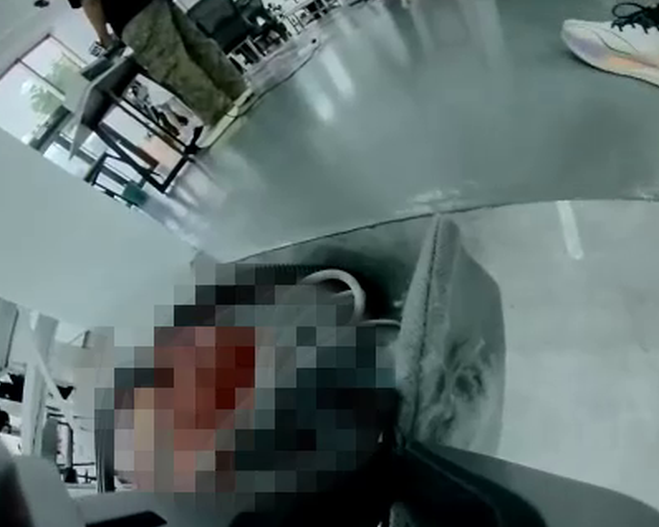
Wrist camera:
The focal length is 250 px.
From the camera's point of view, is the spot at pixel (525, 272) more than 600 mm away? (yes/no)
no
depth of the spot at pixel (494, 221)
about 229 mm
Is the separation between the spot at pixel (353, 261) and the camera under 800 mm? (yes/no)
yes
